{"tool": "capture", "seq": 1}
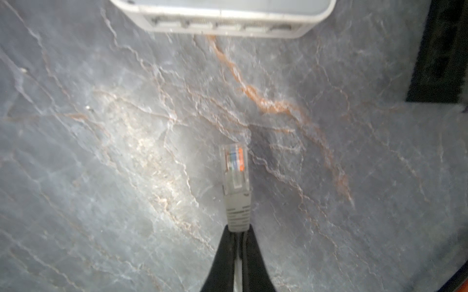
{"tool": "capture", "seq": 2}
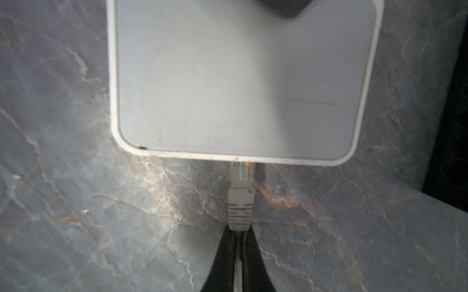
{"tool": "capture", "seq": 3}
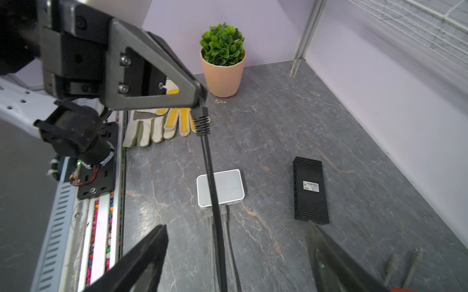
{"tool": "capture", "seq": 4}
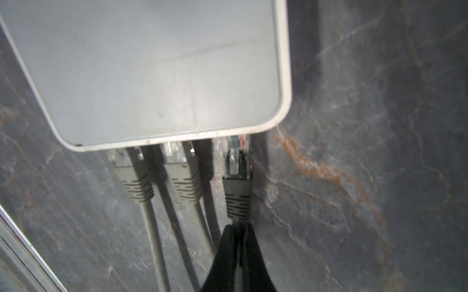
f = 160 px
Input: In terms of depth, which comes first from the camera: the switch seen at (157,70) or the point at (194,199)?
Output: switch seen at (157,70)
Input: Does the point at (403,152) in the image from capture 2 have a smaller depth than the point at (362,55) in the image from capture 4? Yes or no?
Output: No
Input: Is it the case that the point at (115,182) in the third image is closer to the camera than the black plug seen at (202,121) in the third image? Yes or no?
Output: No
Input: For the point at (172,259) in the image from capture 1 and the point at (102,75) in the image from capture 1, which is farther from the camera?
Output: point at (172,259) in the image from capture 1
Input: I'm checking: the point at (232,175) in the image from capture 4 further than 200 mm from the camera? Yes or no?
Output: No
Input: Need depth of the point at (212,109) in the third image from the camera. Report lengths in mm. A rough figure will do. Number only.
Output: 534
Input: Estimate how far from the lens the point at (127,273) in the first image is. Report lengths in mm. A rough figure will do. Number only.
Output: 120
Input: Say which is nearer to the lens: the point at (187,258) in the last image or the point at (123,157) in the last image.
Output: point at (123,157) in the last image
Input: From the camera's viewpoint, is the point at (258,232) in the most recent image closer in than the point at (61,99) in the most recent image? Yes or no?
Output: No
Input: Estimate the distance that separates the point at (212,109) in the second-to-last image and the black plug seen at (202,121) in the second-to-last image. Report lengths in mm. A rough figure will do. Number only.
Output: 409
